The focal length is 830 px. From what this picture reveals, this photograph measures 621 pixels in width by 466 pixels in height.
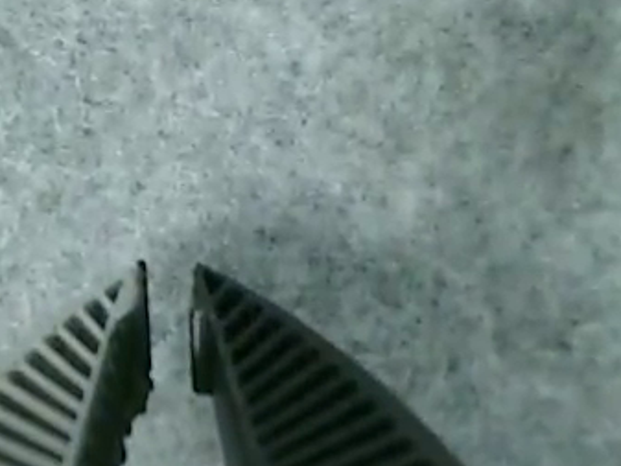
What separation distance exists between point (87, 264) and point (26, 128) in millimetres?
26

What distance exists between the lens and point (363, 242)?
147mm

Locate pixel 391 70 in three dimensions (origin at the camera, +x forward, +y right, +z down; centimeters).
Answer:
(14.9, 1.4, -2.9)

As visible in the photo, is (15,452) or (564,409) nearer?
(15,452)

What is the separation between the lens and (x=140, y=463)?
0.465 ft

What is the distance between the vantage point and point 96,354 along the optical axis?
0.108m

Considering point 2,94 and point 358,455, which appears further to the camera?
point 2,94

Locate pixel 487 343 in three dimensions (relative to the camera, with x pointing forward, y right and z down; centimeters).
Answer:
(15.0, 3.1, 1.9)

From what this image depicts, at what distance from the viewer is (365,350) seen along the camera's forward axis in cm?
14.8

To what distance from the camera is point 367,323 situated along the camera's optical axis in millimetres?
147

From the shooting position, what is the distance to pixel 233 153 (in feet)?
0.474

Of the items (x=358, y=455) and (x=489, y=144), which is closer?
(x=358, y=455)

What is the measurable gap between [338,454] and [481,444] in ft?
0.220

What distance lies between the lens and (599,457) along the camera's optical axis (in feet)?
0.501

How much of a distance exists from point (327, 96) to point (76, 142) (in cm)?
4.5

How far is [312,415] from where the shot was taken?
0.096 metres

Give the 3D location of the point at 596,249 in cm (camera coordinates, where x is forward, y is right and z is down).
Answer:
(15.3, 5.0, 0.3)

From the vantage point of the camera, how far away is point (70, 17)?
0.141 m

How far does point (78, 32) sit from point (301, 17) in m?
0.039

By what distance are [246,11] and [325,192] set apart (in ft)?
0.115

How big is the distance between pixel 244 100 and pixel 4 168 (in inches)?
1.70
